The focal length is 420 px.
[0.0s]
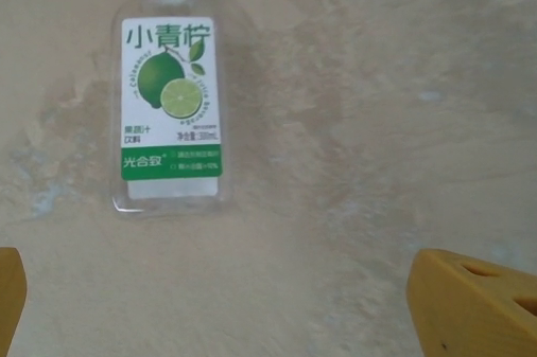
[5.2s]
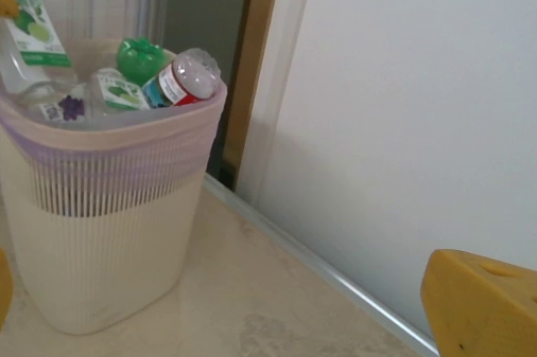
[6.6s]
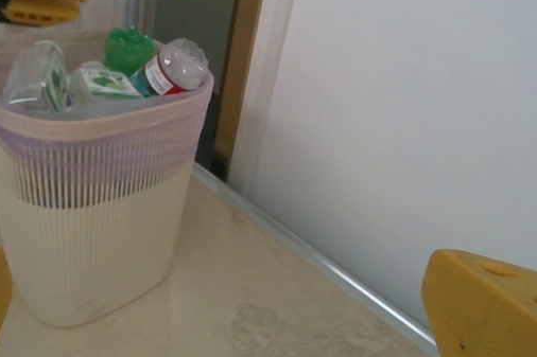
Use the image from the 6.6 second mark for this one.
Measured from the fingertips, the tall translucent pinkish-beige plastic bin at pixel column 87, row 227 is 15.3 inches away.
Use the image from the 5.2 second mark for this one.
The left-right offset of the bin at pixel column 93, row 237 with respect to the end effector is 5.3 inches to the left.
